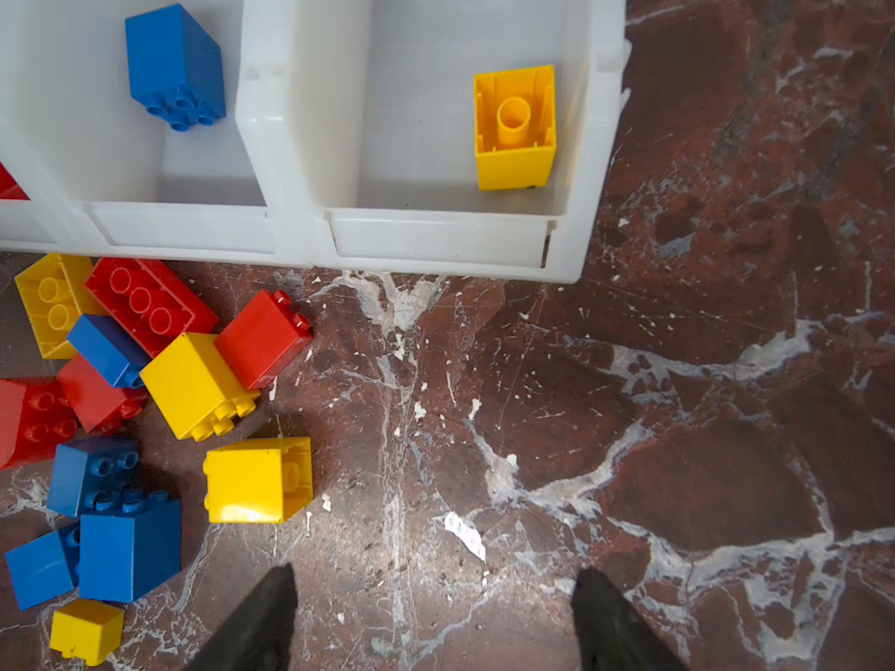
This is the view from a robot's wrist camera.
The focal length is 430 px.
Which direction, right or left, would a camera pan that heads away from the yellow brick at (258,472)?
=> right
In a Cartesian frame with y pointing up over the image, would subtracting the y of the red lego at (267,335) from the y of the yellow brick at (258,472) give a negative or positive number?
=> negative
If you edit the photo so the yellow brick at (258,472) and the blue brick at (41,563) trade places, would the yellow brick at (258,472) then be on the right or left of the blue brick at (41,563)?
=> left
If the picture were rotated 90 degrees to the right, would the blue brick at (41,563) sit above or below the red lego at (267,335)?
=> above
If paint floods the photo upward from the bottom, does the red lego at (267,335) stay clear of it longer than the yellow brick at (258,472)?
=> yes
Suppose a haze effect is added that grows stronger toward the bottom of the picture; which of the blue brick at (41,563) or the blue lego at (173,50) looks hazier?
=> the blue brick
